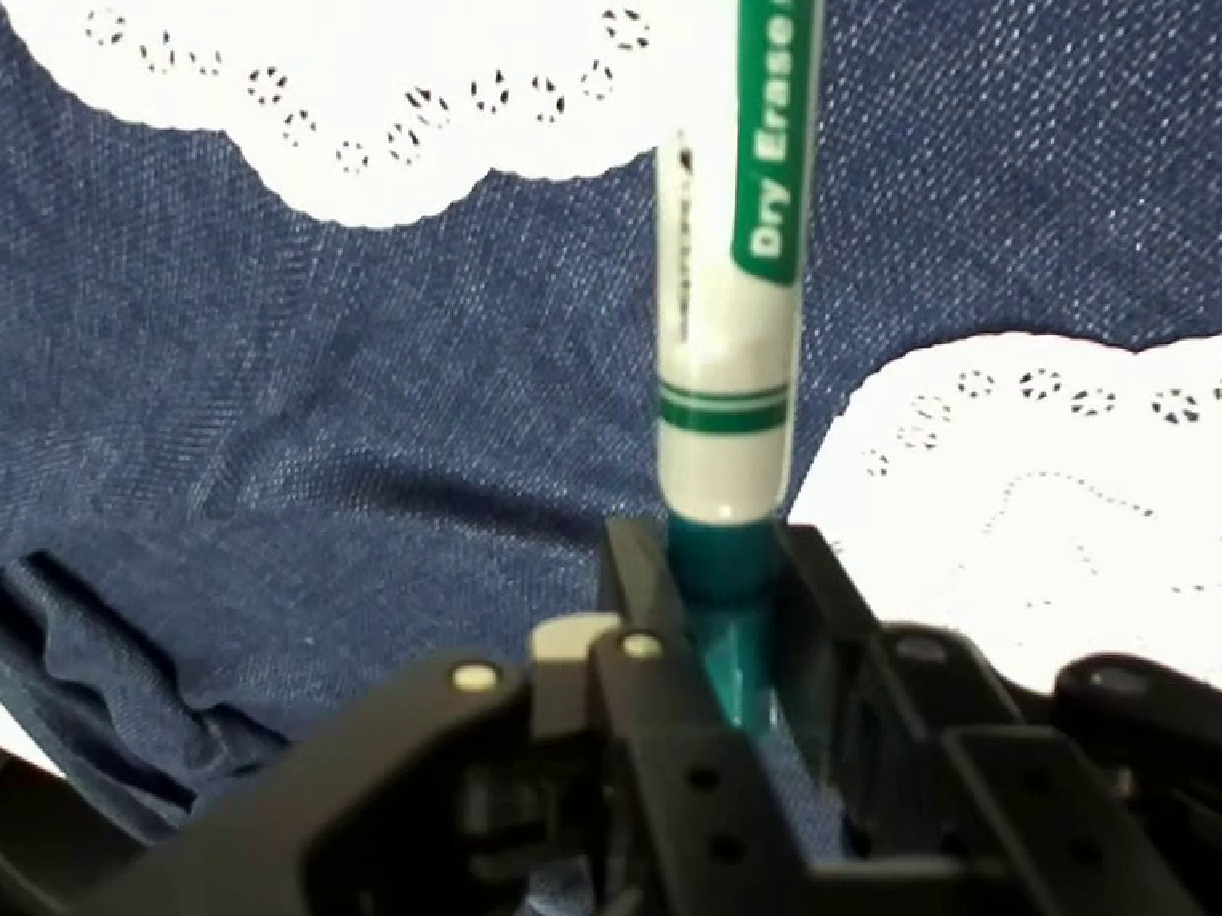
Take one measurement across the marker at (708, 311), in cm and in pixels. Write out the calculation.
True size ≈ 1.8 cm
Edges: (655, 310), (799, 313)
Size in pixels = √((799 - 655)² + (313 - 310)²) = 144 px
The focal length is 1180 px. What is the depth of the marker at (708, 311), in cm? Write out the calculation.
Depth = focal length × true size / size in pixels = 1180 × 1.8 / 144 = 14.8 cm
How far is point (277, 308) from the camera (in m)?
0.431
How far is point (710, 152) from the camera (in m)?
0.132
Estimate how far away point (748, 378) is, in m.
0.145
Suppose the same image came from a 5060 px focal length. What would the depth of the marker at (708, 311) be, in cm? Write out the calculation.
Depth = focal length × true size / size in pixels = 5060 × 1.8 / 144 = 63.2 cm
